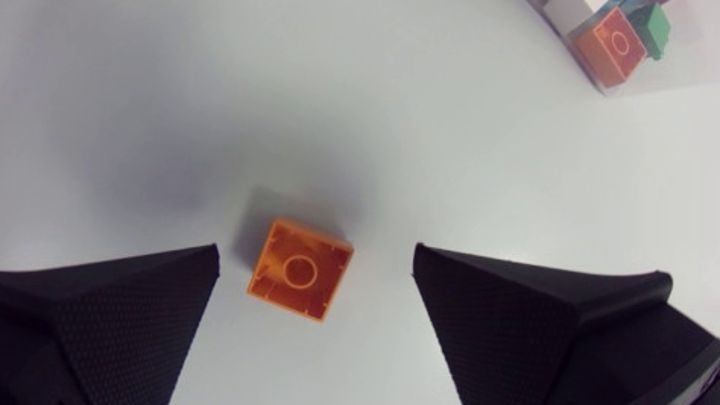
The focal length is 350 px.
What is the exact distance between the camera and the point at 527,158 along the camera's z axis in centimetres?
15.2

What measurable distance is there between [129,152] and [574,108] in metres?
0.227

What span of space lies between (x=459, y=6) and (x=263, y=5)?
0.097m

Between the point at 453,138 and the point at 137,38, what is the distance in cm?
16.6

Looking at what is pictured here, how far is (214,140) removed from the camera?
142mm

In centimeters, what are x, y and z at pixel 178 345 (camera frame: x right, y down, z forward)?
(-4.7, 4.0, 7.9)

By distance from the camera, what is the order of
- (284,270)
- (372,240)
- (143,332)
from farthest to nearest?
(372,240)
(284,270)
(143,332)

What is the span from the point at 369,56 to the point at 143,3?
0.127 meters

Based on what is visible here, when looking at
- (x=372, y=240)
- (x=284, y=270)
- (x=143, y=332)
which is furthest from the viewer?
(x=372, y=240)

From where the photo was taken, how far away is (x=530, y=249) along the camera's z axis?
15.3cm

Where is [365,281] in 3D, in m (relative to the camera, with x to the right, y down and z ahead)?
(0.003, 0.034, 0.148)

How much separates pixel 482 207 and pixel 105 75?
20.0 cm

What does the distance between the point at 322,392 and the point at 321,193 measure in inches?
3.80

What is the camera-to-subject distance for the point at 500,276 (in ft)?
0.220

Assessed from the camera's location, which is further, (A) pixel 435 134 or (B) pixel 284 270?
(A) pixel 435 134

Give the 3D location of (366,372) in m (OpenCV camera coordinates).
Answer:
(0.005, 0.081, 0.150)

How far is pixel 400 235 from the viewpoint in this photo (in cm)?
14.9

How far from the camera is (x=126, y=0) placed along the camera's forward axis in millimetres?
134

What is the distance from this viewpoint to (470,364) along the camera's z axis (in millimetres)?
78

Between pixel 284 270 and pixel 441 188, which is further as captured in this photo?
pixel 441 188

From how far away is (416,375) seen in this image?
0.498 feet

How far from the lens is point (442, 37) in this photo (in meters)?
0.146

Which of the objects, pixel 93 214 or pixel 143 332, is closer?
pixel 143 332
